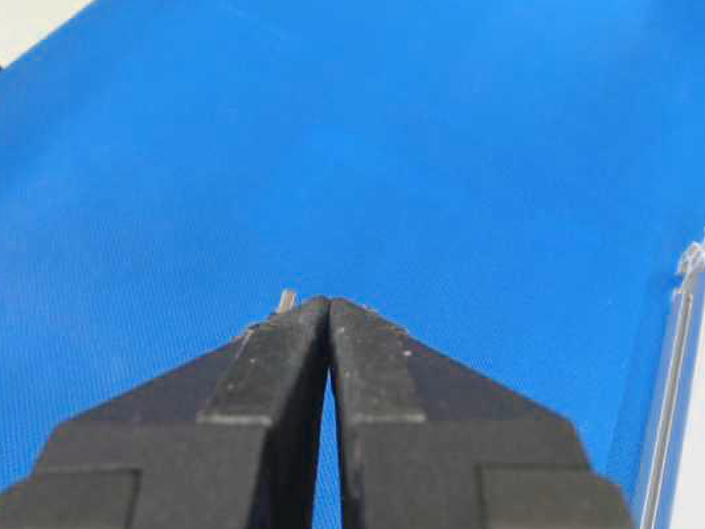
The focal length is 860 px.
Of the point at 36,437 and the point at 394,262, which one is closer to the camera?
the point at 36,437

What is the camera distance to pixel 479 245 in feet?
1.025

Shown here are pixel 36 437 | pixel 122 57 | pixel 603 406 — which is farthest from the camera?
pixel 122 57

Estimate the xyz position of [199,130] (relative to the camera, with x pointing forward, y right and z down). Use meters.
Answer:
(0.318, -0.057, -0.050)

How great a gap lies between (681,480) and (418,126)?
0.165 metres

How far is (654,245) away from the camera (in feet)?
1.071

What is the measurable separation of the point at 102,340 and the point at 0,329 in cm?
3.0

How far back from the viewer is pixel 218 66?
334 millimetres

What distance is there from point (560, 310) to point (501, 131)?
0.083 m

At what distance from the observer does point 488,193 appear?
0.328 meters

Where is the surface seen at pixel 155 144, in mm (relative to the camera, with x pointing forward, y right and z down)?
(311, -71, -43)

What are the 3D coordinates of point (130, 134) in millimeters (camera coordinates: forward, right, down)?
(311, -80, -47)

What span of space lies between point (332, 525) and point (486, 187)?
0.486ft

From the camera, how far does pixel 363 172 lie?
0.322 metres

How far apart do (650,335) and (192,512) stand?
0.853 ft

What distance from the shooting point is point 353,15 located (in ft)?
1.181

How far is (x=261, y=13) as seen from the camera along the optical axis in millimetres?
351

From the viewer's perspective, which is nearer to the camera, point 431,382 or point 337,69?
point 431,382

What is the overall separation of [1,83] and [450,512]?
290mm

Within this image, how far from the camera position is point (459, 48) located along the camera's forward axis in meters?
0.362

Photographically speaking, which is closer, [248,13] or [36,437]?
[36,437]

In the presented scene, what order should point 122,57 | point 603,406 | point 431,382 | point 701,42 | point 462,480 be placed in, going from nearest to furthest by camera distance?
1. point 462,480
2. point 431,382
3. point 603,406
4. point 122,57
5. point 701,42

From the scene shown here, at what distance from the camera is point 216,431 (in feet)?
0.253
